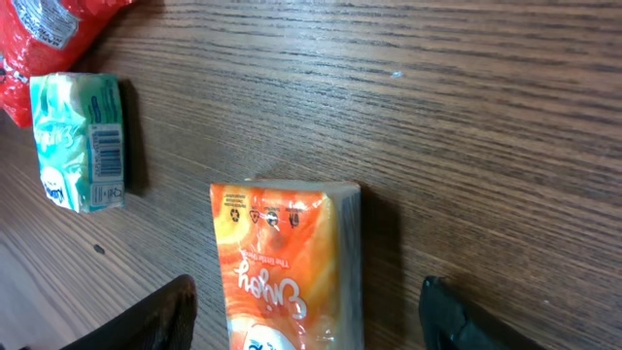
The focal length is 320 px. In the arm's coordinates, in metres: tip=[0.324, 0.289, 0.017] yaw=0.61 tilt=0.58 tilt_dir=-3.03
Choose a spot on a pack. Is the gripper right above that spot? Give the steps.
Pack: at (287, 262)
Where the gripper would land: (307, 290)
Offset right in the image ≈ -0.007 m
Offset up in the image ≈ 0.007 m
Image right, in the arm's axes = (cos(yaw), sin(yaw)) = (cos(0.61), sin(0.61)) = (0.820, 0.573)
Image up, in the arm's axes = (-sin(yaw), cos(yaw)) = (-0.573, 0.820)
Move = offset right × image right + offset up × image up = -0.007 × (0.820, 0.573) + 0.007 × (-0.573, 0.820) = (-0.010, 0.002) m
Target = tip + move = (0.324, 0.289) + (-0.010, 0.002) = (0.314, 0.291) m
Length of the move = √((-0.010)² + 0.002²) = 0.010 m
Lined up (within 0.02 m)? 0.010 < 0.02, so yes
